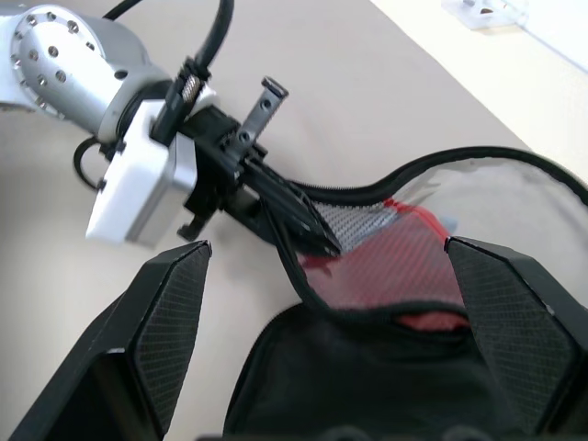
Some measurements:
the surface at (202,281) camera distance (millimeters) = 101
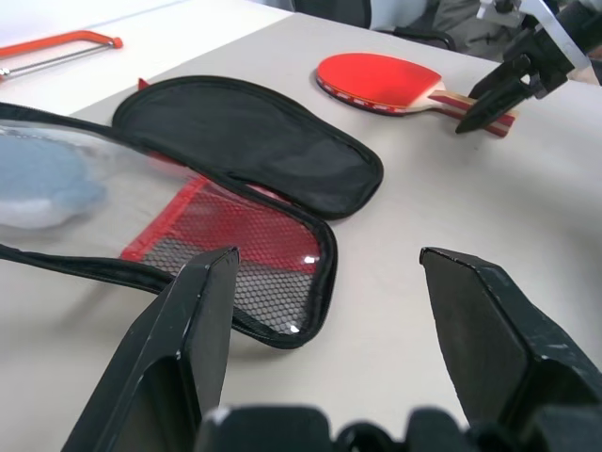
the surface at (312,272) camera distance (millimeters) = 230
